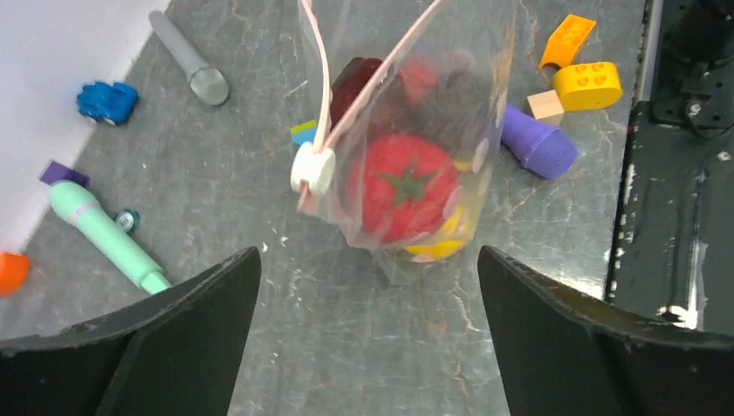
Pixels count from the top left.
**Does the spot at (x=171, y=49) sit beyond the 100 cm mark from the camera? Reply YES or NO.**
NO.

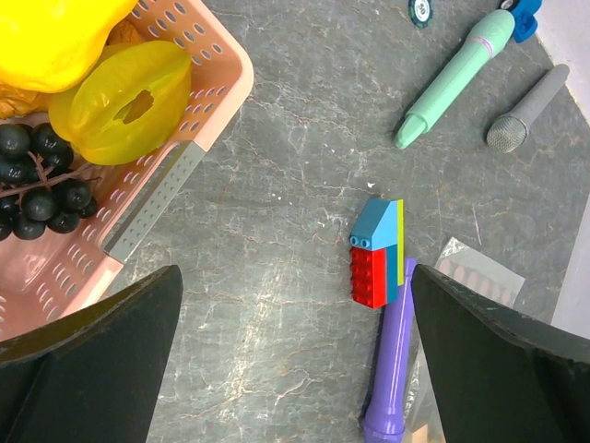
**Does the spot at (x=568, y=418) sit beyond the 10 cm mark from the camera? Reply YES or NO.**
NO.

